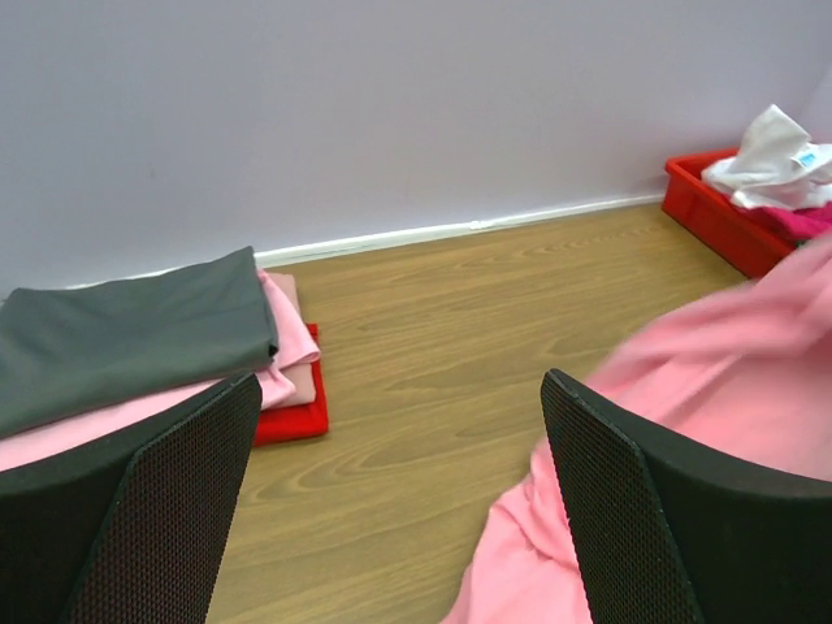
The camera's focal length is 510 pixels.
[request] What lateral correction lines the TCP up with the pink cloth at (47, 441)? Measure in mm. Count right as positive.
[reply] -284
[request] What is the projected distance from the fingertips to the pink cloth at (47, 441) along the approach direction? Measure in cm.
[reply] 9.7
